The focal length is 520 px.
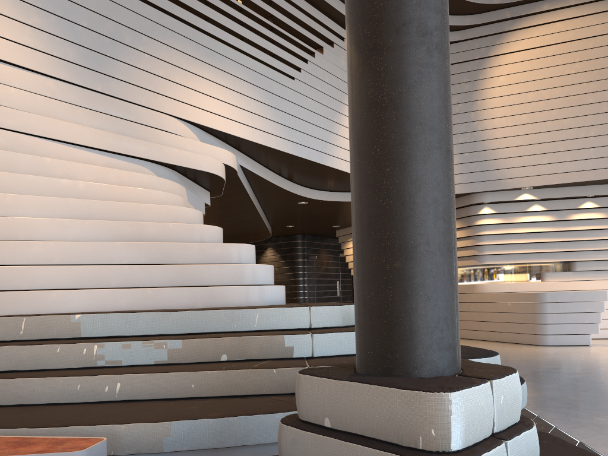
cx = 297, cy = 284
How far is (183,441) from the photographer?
2692 mm

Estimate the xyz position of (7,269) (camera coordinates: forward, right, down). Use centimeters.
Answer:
(366, -203, -10)

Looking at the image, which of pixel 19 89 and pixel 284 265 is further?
pixel 284 265

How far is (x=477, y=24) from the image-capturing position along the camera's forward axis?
9075mm

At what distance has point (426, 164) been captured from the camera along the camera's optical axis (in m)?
1.76

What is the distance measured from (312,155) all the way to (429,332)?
6.05 meters

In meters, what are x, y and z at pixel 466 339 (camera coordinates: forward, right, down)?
(10.36, 3.35, 1.08)

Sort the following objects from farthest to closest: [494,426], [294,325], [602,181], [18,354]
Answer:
[602,181] → [294,325] → [18,354] → [494,426]

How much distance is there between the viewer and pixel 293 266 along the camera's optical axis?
49.2 ft

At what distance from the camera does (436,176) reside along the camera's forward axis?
5.81 ft

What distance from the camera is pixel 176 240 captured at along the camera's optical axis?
14.2 ft

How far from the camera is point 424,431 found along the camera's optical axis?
4.89ft

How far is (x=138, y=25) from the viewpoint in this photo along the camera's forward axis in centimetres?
511

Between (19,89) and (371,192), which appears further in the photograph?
(19,89)

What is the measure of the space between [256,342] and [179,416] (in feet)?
2.93

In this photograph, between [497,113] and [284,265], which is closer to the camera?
[497,113]

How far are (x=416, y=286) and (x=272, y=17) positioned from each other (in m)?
6.30

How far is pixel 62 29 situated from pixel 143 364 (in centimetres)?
307

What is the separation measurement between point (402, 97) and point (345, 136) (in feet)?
21.9

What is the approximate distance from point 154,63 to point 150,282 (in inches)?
100

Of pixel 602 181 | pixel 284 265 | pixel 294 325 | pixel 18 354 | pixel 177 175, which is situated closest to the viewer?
pixel 18 354

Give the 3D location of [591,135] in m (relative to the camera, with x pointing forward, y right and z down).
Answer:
(8.53, 4.78, -2.44)

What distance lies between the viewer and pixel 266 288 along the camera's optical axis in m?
4.21
